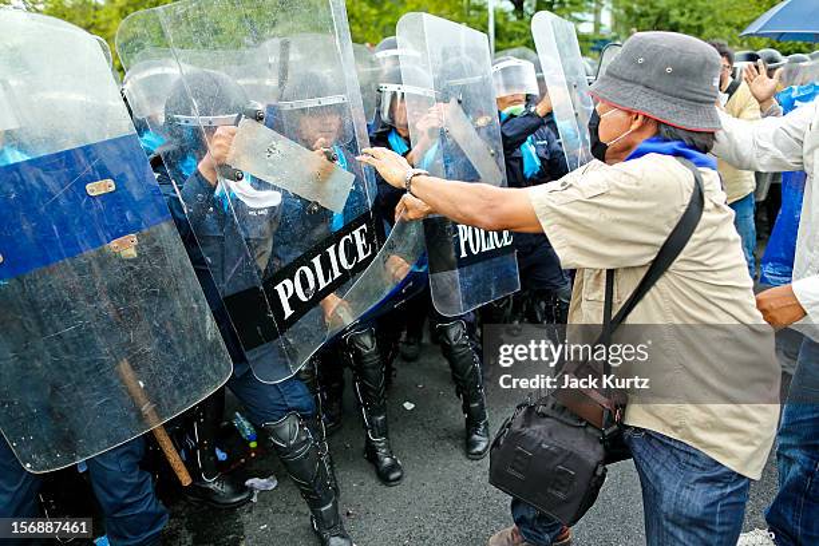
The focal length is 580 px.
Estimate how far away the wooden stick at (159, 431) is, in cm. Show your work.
Opposite edges: (119, 360), (189, 485)
Real size ≈ 40.3 cm
Size in the image = √((189 − 119)² + (485 − 360)²) = 143 px
Distance from the camera = focal length × real size ÷ size in the image = 580 × 40.3 ÷ 143 = 163.5 cm
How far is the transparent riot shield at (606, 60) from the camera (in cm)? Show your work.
Opposite edges: (621, 43), (595, 79)
Real size ≈ 31.1 cm
Size in the image = √((621 − 595)² + (79 − 43)²) = 44 px
Distance from the camera = focal length × real size ÷ size in the image = 580 × 31.1 ÷ 44 = 410.0 cm
